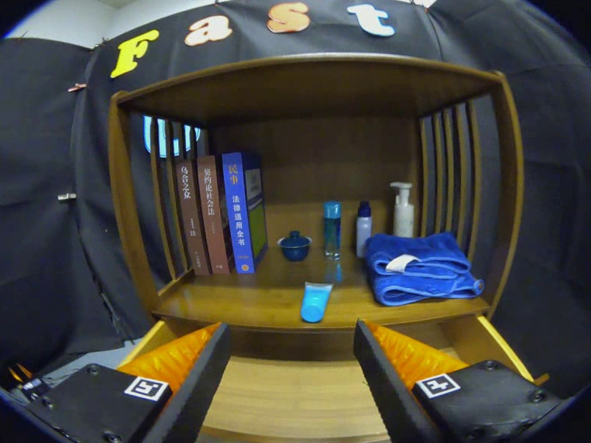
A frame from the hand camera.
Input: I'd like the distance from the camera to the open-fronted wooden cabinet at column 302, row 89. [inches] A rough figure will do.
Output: Around 15in.
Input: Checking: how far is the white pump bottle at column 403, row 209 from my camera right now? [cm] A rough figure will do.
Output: It's 51cm away.
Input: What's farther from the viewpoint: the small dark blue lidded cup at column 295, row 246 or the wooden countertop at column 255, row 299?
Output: The more distant is the small dark blue lidded cup.
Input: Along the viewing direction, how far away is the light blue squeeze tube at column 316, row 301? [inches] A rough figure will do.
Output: That's 14in.
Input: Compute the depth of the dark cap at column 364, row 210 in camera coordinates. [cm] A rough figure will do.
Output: It's roughly 52cm from the lens.
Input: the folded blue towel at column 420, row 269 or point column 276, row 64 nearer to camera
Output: Pretty sure it's point column 276, row 64.
